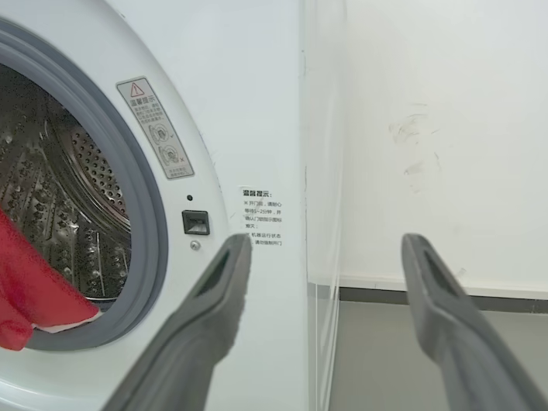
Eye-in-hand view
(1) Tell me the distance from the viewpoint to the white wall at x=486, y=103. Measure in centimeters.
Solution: Approx. 77.4 centimeters.
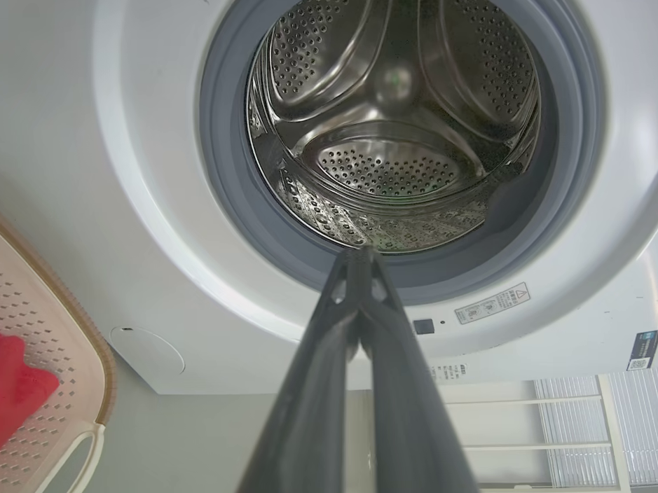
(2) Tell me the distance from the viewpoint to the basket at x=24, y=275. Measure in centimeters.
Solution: Approx. 35.8 centimeters.
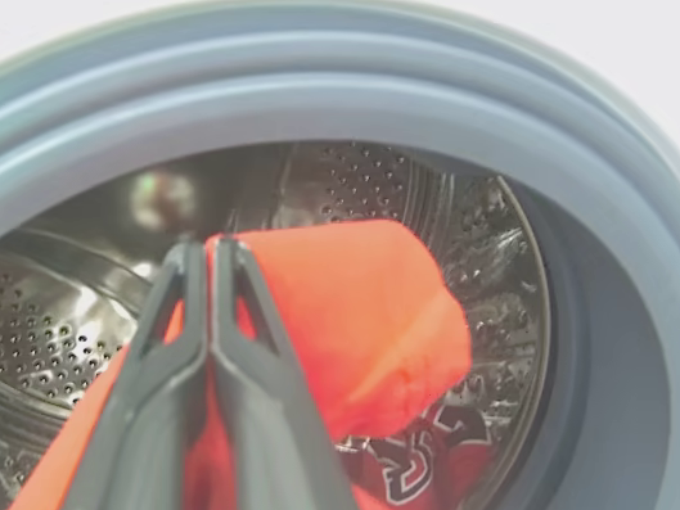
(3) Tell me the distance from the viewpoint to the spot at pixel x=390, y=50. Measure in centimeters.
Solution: Approx. 15.1 centimeters.
